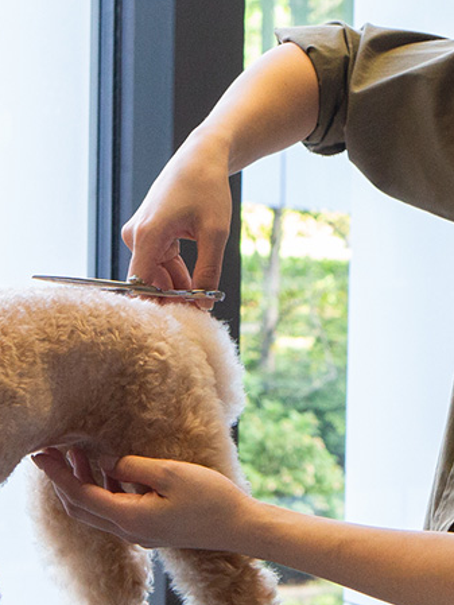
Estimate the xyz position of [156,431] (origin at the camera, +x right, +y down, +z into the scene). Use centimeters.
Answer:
(-6, 11, 121)

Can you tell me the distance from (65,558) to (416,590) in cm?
44

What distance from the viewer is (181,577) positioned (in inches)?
49.2

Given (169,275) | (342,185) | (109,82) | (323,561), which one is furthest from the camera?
(342,185)

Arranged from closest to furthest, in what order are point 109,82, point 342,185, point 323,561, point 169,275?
point 323,561, point 169,275, point 109,82, point 342,185

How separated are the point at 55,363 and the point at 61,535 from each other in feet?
0.83

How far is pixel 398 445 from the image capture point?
2699 mm

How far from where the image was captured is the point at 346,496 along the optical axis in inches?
107

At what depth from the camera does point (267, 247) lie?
9.51 ft

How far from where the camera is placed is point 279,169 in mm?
2727

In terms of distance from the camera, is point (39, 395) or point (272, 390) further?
point (272, 390)

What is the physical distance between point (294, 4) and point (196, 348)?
4.89 ft

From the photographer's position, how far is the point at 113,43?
201cm

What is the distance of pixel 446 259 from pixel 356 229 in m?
0.19

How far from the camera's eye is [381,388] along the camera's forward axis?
273cm

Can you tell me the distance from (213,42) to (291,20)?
729 millimetres

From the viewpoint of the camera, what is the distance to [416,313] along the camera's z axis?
8.87ft

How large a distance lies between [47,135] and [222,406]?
887mm

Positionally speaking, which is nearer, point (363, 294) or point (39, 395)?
point (39, 395)

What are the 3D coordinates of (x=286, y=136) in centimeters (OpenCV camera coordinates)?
(6, -16, 129)

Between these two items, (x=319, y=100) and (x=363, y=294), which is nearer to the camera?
(x=319, y=100)

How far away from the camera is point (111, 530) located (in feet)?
3.73

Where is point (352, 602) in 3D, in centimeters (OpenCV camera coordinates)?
(24, 59, 272)
